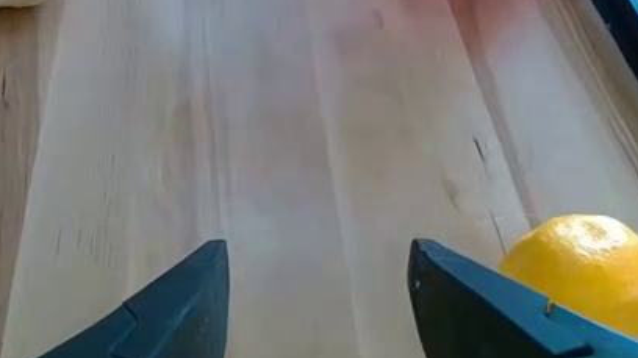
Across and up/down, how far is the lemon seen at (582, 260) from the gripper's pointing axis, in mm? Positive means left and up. (-93, -33)
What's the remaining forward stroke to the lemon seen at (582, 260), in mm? 57
